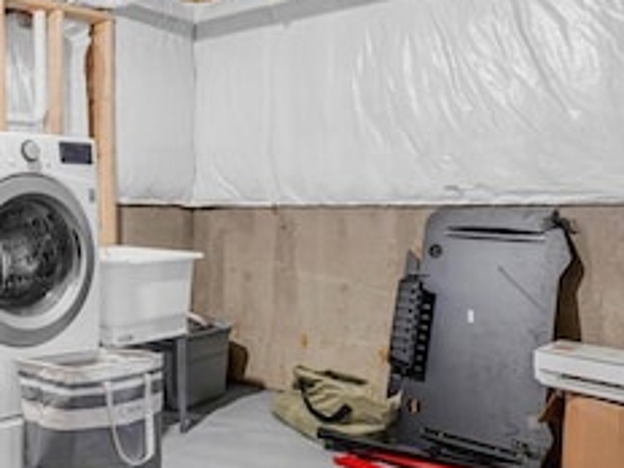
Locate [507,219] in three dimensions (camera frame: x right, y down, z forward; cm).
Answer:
(76, -7, 347)

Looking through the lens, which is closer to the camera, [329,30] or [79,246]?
[79,246]

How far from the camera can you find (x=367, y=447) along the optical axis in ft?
11.1

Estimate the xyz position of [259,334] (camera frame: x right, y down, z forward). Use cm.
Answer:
(-33, 56, 433)

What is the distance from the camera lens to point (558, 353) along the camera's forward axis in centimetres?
307

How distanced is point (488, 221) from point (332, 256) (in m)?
0.84

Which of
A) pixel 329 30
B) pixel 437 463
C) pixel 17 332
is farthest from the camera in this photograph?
pixel 329 30

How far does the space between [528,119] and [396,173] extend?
61cm

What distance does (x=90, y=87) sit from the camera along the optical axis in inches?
158

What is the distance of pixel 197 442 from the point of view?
11.1ft

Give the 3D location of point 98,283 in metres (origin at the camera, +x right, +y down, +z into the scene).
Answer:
(-0.82, 0.19, 2.76)

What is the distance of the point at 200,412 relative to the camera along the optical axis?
3842 mm

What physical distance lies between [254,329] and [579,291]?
1.68 m

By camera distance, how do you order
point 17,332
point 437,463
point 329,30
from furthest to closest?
point 329,30 > point 437,463 > point 17,332

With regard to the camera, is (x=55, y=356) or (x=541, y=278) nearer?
(x=55, y=356)

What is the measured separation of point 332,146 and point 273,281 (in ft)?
2.76

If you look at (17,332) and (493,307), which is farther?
(493,307)

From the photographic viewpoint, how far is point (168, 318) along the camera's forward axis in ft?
10.8

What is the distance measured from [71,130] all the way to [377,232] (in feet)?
5.78

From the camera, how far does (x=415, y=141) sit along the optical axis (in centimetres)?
368

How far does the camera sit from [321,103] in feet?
12.9

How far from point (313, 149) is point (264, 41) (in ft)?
2.24

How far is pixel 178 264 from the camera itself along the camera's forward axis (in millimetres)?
3306
